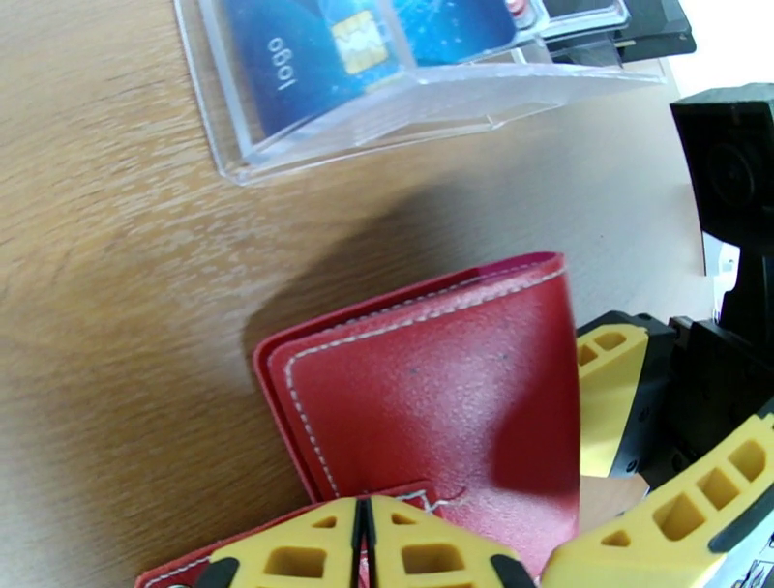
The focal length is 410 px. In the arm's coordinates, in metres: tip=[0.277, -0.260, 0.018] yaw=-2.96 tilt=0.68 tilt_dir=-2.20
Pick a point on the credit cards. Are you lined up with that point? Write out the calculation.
Credit cards: at (319, 47)
Where the gripper would land if lowered vertically: (354, 486)
Offset right in the image ≈ -0.023 m
Offset up in the image ≈ 0.096 m
Image right, in the arm's axes = (cos(yaw), sin(yaw)) = (cos(-2.96), sin(-2.96)) = (-0.984, -0.181)
Image up, in the arm's axes = (-sin(yaw), cos(yaw)) = (0.181, -0.984)
Move = offset right · image right + offset up · image up = -0.023 · (-0.984, -0.181) + 0.096 · (0.181, -0.984) = (0.040, -0.090) m
Target = tip + move = (0.277, -0.260) + (0.040, -0.090) = (0.317, -0.350) m
Length of the move = √(0.040² + (-0.090)²) = 0.098 m
Lined up (within 0.02 m)? 0.098 ≥ 0.02, so no
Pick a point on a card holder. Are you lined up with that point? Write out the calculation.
Card holder: at (434, 388)
Where the gripper would land if lowered vertically: (354, 486)
Offset right in the image ≈ 0.009 m
Offset up in the image ≈ 0.031 m
Image right, in the arm's axes = (cos(yaw), sin(yaw)) = (cos(-2.96), sin(-2.96)) = (-0.984, -0.181)
Image up, in the arm's axes = (-sin(yaw), cos(yaw)) = (0.181, -0.984)
Move = offset right · image right + offset up · image up = 0.009 · (-0.984, -0.181) + 0.031 · (0.181, -0.984) = (-0.003, -0.032) m
Target = tip + move = (0.277, -0.260) + (-0.003, -0.032) = (0.274, -0.292) m
Length of the move = √((-0.003)² + (-0.032)²) = 0.032 m
Lined up (within 0.02 m)? 0.032 ≥ 0.02, so no
